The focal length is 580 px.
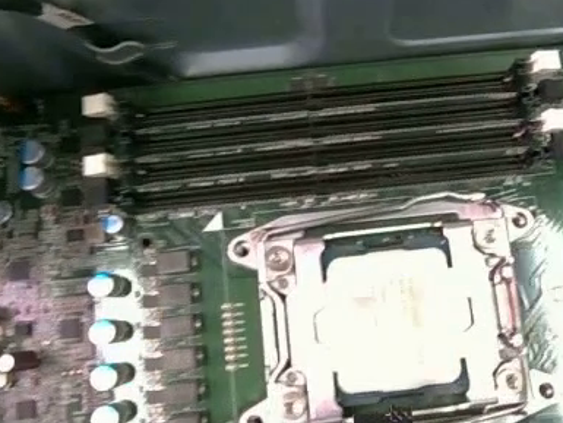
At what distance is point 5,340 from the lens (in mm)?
201

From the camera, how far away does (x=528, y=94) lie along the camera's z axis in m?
0.185

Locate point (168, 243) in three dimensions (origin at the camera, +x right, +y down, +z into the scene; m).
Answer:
(-0.037, 0.011, 0.201)

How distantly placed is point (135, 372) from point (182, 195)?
0.195ft

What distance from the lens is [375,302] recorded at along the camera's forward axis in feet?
0.597

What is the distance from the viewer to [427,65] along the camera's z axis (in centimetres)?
20.2

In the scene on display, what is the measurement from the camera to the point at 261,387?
18.9cm

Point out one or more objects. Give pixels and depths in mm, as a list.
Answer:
- chip [386, 324]: 180 mm

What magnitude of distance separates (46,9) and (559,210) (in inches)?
6.70

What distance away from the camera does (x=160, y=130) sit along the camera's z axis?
20.6 centimetres

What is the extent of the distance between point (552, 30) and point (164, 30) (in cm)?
13.1

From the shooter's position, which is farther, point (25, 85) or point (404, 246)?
point (25, 85)

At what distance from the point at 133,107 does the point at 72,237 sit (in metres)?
0.049

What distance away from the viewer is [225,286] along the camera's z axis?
19.6 centimetres

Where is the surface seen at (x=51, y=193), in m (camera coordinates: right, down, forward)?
(-0.078, -0.006, 0.209)

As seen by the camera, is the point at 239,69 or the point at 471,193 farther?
the point at 239,69

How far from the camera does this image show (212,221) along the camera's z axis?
0.658 feet
